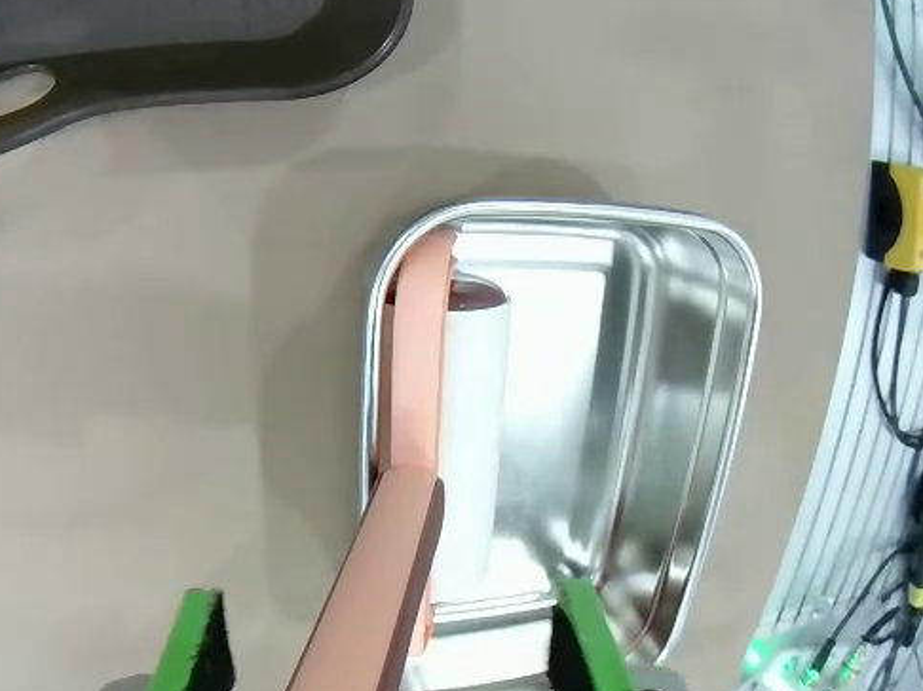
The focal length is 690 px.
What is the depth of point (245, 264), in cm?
21.5
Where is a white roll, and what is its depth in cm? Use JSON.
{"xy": [477, 331], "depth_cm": 19.0}
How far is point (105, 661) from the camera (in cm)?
26.4
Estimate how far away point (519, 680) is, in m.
0.255
